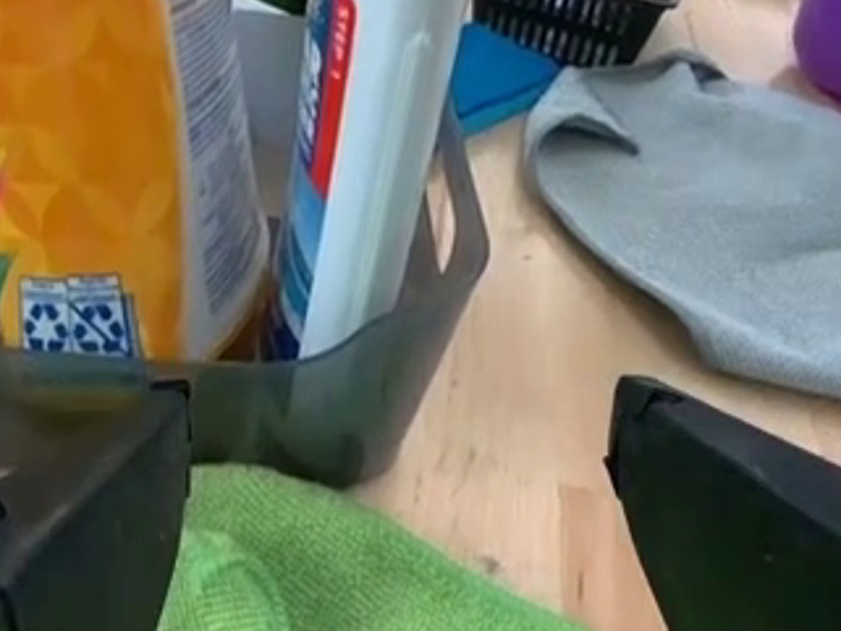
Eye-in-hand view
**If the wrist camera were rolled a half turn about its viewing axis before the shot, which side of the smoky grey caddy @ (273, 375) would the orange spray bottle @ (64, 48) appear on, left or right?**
right

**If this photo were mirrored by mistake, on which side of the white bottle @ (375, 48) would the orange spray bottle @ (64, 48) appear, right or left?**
right

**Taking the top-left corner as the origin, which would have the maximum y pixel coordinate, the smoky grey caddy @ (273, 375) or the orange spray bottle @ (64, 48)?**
the smoky grey caddy

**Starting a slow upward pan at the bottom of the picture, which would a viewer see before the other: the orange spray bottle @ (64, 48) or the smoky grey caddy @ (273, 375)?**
the smoky grey caddy

